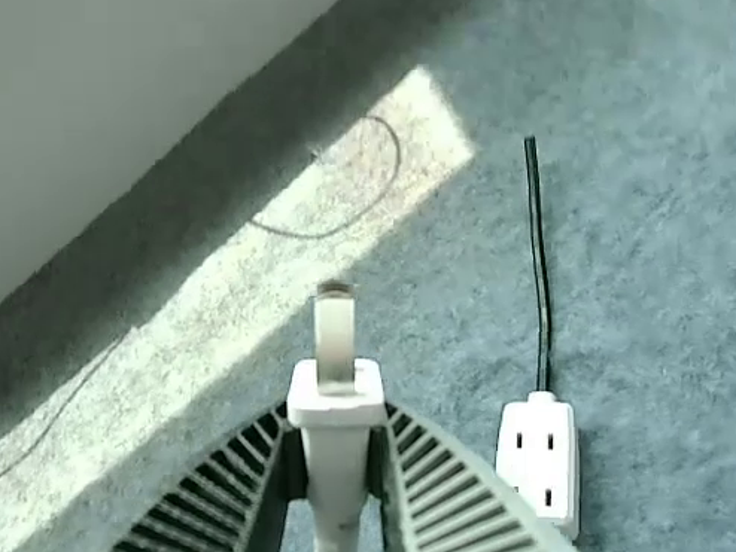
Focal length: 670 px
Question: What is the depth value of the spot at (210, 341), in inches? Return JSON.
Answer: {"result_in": 14.7}

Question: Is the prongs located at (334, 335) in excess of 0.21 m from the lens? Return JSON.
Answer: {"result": false}

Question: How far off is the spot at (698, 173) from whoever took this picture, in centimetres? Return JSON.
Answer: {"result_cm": 32.3}

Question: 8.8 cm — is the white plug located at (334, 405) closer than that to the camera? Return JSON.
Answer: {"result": false}

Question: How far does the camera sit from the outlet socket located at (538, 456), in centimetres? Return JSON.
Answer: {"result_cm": 26.3}

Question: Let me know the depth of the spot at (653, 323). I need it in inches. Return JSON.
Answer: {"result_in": 11.5}

